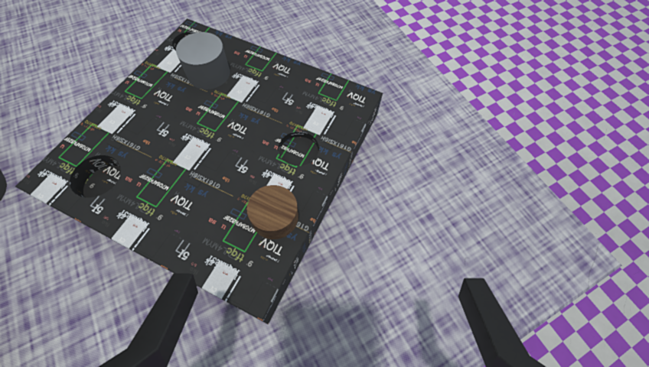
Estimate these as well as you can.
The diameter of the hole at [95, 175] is 1.1 inches.
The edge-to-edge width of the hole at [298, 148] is 1.0 inches.
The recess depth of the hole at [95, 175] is 0.5 inches.
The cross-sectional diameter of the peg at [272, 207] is 1.0 inches.
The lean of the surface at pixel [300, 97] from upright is 90°.
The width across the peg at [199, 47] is 1.2 inches.
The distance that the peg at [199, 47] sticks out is 0.9 inches.
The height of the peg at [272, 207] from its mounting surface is 0.6 inches.
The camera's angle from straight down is 27°.
